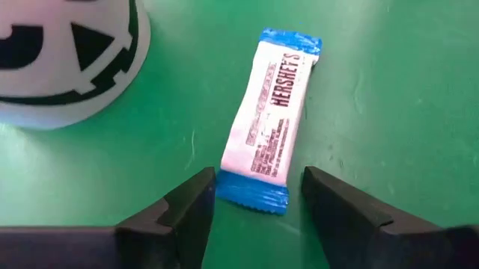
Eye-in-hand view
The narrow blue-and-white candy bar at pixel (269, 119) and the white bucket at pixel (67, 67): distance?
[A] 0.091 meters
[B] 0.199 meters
A
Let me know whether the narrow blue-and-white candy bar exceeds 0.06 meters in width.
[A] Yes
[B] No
B
